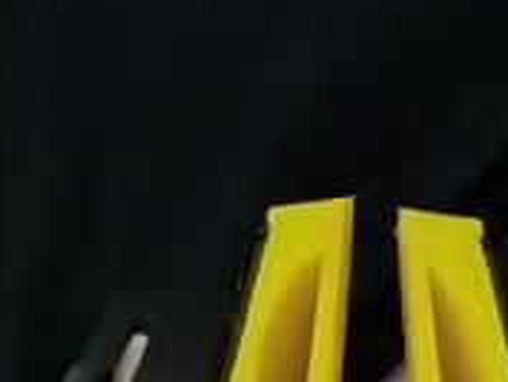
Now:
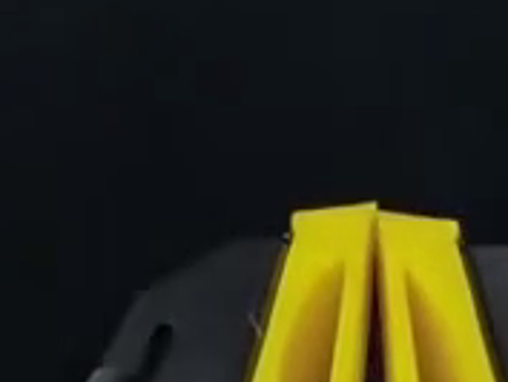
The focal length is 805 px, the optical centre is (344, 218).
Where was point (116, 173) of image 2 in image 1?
out of view
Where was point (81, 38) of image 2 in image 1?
out of view
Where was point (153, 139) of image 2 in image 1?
out of view
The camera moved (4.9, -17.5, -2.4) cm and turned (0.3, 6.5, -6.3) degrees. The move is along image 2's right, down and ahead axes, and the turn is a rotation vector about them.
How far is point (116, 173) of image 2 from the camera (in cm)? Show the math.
Match in image 1: out of view, so can't triangulate
Depth by eye ~ 29.9 cm
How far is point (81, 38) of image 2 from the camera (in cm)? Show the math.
Match in image 1: out of view, so can't triangulate
Depth by eye ~ 30.8 cm
